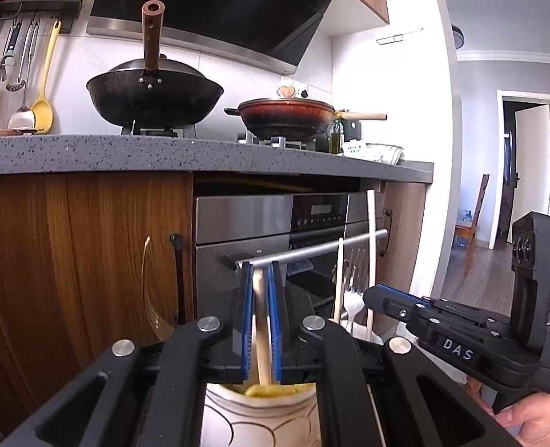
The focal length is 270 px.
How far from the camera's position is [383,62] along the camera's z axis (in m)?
1.101

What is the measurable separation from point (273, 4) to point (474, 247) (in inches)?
136.62

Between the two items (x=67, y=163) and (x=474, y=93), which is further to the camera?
(x=474, y=93)

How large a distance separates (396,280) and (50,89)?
1.419 meters

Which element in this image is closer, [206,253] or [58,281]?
[58,281]

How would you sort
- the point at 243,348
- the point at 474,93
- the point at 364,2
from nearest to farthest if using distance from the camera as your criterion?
the point at 243,348 → the point at 364,2 → the point at 474,93

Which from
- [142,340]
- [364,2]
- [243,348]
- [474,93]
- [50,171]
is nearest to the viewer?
[243,348]

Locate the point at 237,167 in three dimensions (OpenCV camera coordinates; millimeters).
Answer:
(-55, -83, 400)

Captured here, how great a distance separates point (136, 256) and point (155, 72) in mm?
353

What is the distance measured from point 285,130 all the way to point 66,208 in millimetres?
656

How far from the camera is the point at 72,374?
0.980 ft

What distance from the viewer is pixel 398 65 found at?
1.046 meters

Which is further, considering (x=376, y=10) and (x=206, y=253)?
(x=376, y=10)

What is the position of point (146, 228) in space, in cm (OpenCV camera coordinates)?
(-17.9, 0.9, 35.4)

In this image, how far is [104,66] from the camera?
65.8 cm

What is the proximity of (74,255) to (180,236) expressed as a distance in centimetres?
15.8

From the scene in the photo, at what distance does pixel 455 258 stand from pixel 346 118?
237.1 cm

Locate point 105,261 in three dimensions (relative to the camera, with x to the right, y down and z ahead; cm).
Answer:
(-23.1, 5.6, 32.1)

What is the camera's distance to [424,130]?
3.366 feet

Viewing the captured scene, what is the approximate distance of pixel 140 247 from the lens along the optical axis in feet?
1.158

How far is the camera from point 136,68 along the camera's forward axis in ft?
1.402

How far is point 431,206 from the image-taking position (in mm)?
1054

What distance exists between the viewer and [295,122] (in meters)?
0.772
